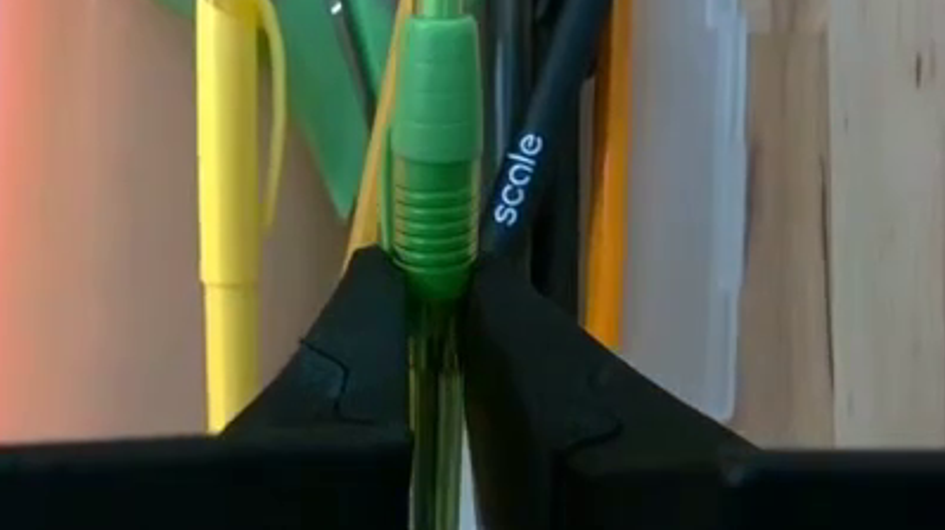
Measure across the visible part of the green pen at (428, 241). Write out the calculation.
Physical size ≈ 1.1 cm
Endpoints: (391, 241), (477, 241)
Size in pixels = 477 - 391 = 86 px
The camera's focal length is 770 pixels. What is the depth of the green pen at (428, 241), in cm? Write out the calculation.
Distance from the camera = focal length · physical size / size in pixels = 770 · 1.1 / 86 = 9.8 cm
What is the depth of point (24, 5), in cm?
15.6
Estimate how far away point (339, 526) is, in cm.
3.5
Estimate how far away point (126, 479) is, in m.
0.03
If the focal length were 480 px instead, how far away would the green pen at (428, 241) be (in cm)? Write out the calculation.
Distance from the camera = focal length · physical size / size in pixels = 480 · 1.1 / 86 = 6.1 cm
